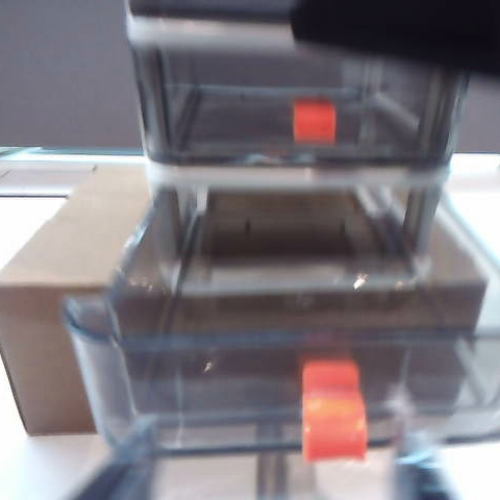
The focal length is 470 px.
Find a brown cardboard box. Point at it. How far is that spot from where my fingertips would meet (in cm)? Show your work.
Where the fingertips would meet: pixel (274, 440), depth: about 9.5 cm
Brown cardboard box: pixel (40, 303), depth: about 21.1 cm
Ahead = object depth - fingertip depth = 21.1 - 9.5 = 11.6 cm
Right of the fingertips: about -11.5 cm
Down from the fingertips: about -1.5 cm
Total distance = sqrt(ahead^2 + right^2 + down^2) = sqrt(11.6^2 + (-11.5)^2 + (-1.5)^2) = 16.4 cm
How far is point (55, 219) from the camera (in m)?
0.27
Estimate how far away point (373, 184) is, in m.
0.20
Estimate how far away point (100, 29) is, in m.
0.56
